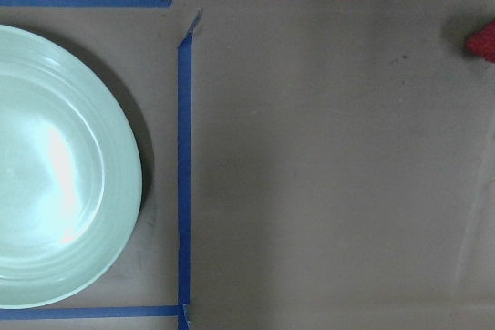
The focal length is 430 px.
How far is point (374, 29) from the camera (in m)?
0.301
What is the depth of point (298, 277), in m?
0.360
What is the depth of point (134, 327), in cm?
36.6
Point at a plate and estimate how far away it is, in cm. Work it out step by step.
Location: (25, 163)
Edge pixels: (26, 32), (26, 306)
Size in the image = 306 - 32 = 274 px
Actual size ≈ 19.5 cm
Distance = focal length · actual size / size in the image = 430 · 19.5 / 274 = 30.6 cm
